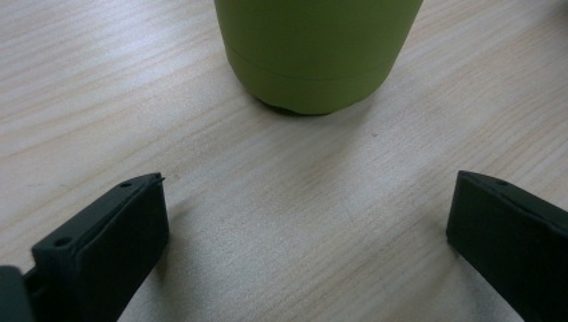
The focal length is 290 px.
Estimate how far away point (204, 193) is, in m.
0.103
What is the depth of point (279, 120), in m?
0.118
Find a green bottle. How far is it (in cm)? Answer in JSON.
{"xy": [312, 48], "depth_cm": 8.5}
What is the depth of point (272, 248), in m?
0.095
